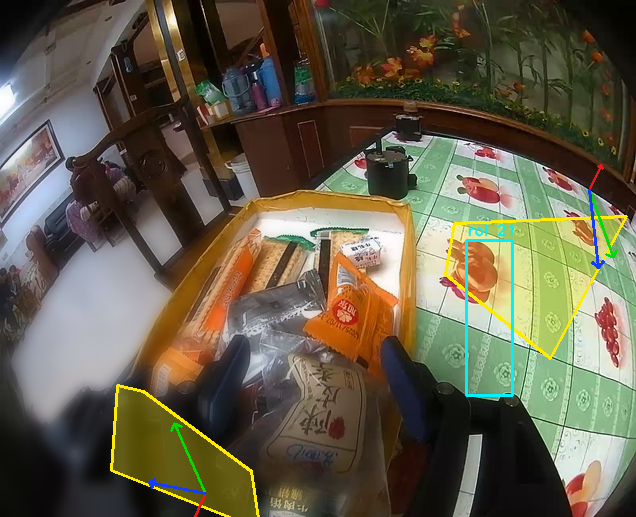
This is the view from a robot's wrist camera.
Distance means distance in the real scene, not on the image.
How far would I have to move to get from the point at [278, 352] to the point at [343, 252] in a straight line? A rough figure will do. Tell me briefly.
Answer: I get 97 millimeters.
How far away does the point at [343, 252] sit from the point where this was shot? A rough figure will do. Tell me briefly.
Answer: It's 196 millimeters away.
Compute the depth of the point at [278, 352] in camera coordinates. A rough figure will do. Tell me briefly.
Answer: Approximately 137 millimeters.
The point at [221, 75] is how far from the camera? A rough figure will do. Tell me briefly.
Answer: 1334 millimeters, roughly.
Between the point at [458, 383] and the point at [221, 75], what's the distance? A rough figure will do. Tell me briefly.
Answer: Close to 2188 millimeters.
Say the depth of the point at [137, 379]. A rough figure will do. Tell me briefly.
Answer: Roughly 133 millimeters.
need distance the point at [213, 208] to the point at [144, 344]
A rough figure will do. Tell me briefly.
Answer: 2190 millimeters
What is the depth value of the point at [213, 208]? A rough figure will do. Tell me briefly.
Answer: Looks like 2086 millimeters.
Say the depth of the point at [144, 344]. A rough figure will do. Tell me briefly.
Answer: About 164 millimeters from the camera.
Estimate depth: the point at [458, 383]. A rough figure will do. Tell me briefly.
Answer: Approximately 146 millimeters.
